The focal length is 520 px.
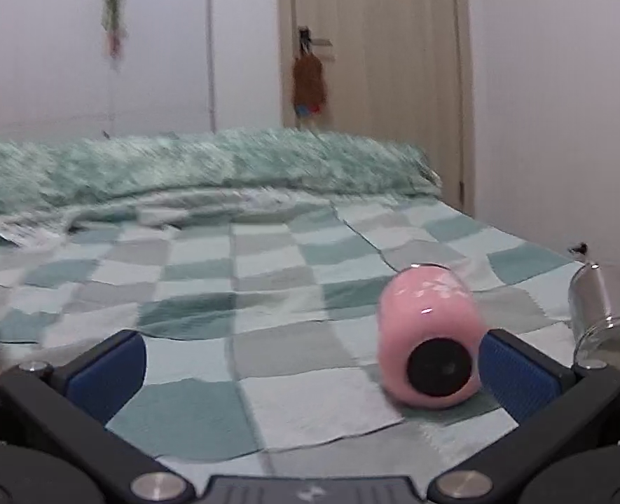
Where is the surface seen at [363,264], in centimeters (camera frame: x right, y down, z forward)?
(7.1, 1.7, 68.8)

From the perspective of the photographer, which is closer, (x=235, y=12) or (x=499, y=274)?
(x=499, y=274)

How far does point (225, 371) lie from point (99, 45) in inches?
81.08

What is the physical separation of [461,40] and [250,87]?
1069 mm

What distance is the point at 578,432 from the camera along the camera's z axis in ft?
0.246

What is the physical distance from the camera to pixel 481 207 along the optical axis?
100.47 inches

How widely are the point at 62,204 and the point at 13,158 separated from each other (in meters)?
0.272

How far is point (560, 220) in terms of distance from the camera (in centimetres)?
196.0

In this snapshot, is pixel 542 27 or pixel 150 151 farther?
pixel 542 27

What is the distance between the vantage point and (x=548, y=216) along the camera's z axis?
2.028 m

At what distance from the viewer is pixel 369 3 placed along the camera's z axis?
2.223 meters

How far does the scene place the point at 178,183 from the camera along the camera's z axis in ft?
3.408

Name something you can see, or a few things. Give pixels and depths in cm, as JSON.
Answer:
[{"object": "rumpled green quilt", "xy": [120, 172], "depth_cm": 104.5}, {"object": "steel bottle", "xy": [609, 319], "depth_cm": 32.9}, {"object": "checked bedspread", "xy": [204, 298], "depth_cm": 56.1}, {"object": "pink cup", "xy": [427, 341], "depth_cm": 33.9}]

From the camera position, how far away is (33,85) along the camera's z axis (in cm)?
199.9

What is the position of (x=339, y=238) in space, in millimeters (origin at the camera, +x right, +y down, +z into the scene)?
(46, -21, 831)

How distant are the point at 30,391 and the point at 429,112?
8.203ft

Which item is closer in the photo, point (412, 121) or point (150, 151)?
point (150, 151)

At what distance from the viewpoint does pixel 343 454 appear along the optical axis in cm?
30.7
